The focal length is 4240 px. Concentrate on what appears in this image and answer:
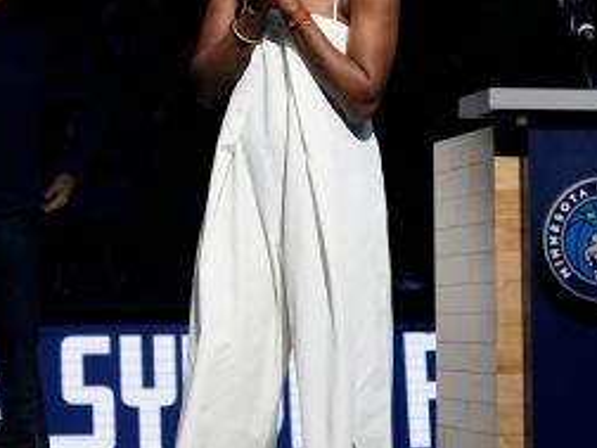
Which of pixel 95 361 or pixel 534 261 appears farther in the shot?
pixel 95 361

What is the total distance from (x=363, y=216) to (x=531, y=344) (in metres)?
2.37

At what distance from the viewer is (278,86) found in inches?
427

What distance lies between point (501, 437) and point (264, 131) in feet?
7.96

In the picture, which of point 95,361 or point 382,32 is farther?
point 95,361

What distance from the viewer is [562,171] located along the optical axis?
8406 millimetres

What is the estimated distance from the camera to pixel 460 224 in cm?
921

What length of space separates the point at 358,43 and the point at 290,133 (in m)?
0.29

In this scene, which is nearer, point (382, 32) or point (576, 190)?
point (576, 190)

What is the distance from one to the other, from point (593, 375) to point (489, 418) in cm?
28

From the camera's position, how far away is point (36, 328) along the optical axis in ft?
52.5

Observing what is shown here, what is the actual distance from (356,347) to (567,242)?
8.02 ft

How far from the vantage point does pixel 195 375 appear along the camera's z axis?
10775mm

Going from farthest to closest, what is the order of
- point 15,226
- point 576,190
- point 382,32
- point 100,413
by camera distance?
point 100,413 → point 15,226 → point 382,32 → point 576,190

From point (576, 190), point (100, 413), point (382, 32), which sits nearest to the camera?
point (576, 190)

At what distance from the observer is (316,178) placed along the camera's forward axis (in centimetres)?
1068

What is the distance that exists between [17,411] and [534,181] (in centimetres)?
759

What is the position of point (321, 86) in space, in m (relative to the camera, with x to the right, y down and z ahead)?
(0.06, -0.35, 10.79)

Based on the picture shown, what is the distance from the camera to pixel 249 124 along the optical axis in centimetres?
1089

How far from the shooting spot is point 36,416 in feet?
51.9

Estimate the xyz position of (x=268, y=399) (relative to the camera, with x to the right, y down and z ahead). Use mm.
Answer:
(-76, 449, 10846)

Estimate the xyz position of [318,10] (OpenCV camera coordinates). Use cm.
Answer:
(5, -55, 1097)

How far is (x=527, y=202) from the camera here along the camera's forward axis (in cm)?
843
